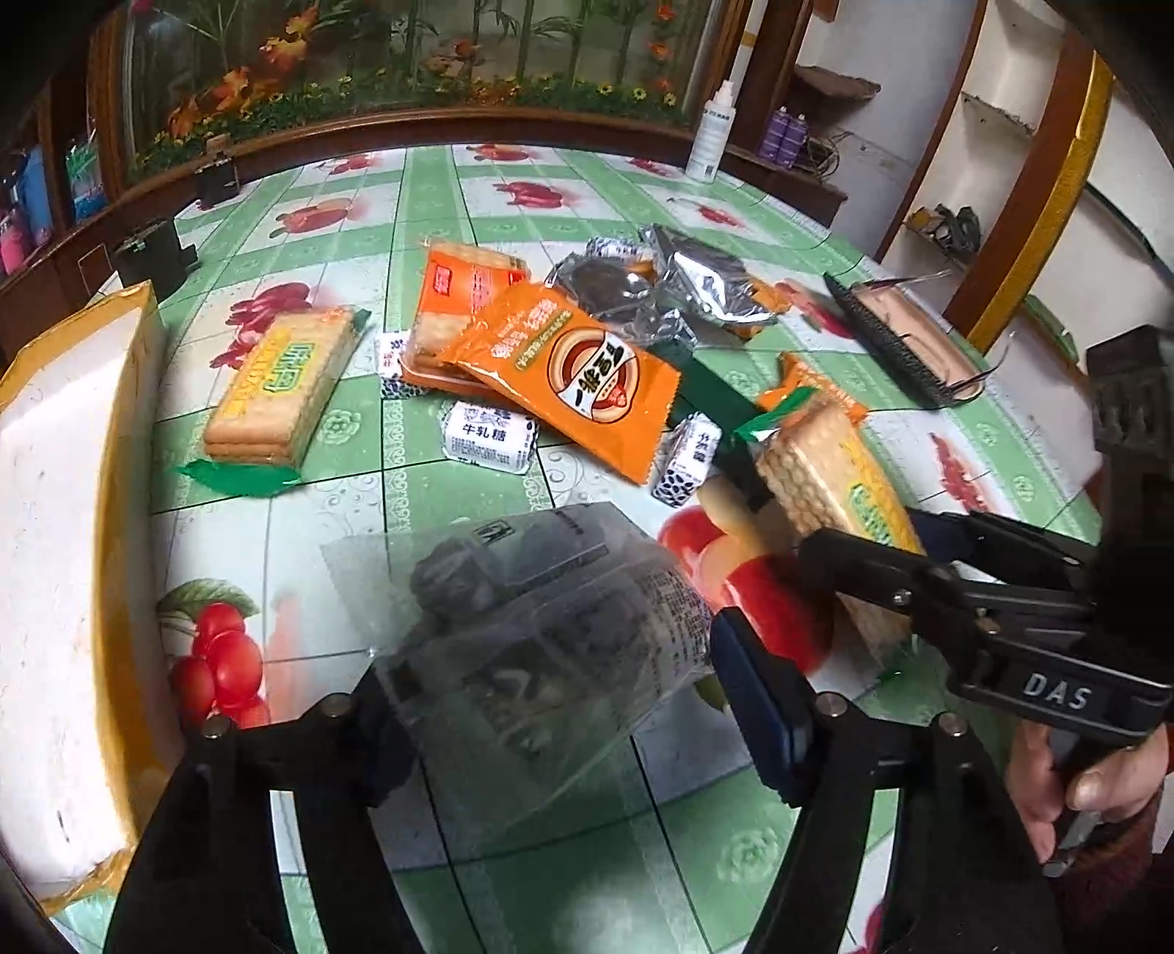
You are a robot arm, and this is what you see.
the orange packet at (532, 346) major axis length: 90 mm.
distant one of the orange packet at (532, 346), the white bottle at (711, 137): The white bottle.
